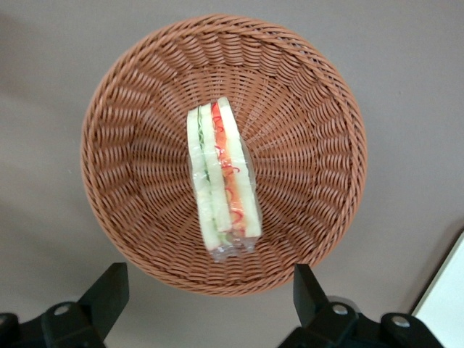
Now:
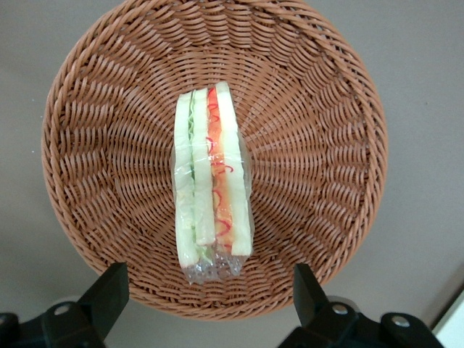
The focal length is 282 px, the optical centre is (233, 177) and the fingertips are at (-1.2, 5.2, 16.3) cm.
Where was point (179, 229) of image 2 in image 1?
[202, 221]
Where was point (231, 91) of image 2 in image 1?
[231, 103]
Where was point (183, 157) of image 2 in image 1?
[198, 164]
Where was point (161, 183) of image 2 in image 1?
[180, 186]
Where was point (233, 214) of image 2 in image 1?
[244, 206]
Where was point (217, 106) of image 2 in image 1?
[221, 118]
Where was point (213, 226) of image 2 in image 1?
[229, 216]
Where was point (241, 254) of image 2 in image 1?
[253, 235]
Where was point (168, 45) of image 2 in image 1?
[174, 70]
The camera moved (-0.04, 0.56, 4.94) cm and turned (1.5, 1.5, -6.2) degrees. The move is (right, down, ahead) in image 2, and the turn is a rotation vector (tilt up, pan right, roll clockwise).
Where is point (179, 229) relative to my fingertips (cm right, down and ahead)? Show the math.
Match in image 1: (202, 221)
Lens distortion: small, but the parallax is too slight for a reliable depth
Depth by eye ≈ 18.1 cm
Right of the camera = (x − centre x) × depth / focal length = (179 − 233) × 18.1 / 282 = -3.5 cm
Down from the camera = (y − centre y) × depth / focal length = (229 − 177) × 18.1 / 282 = 3.3 cm
Offset = (right, down, depth) − fingertips = (-3.5, 3.3, 18.1) − (-1.2, 5.2, 16.3) = (-2.3, -1.9, 1.8) cm
Between the fingers? no
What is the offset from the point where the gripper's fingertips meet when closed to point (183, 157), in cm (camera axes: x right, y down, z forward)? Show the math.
Match in image 1: (198, 164)
Lens distortion: small
Corrected for the turn = (198, 164) rotated by (-1.5, -1.5, 6.2) degrees = (192, 167)
Parallax in y = 167 − 157 = 10 px
Pixels from centre = 167 − 177 = -10 px
Depth = (focal length × move down − pixels from centre × move ahead) / parallax = (282 × 0.56 − (-10) × 4.94) / 10 = (157.92 − (-49.4)) / 10 = 207.32 / 10 = 20.7 cm
Right of the camera = (x − centre x) × depth / focal length = (183 − 233) × 20.7 / 282 = -3.7 cm
Down from the camera = (y − centre y) × depth / focal length = (157 − 177) × 20.7 / 282 = -1.5 cm
Offset = (right, down, depth) − fingertips = (-3.7, -1.5, 20.7) − (-1.2, 5.2, 16.3) = (-2.5, -6.7, 4.4) cm
Between the fingers? no
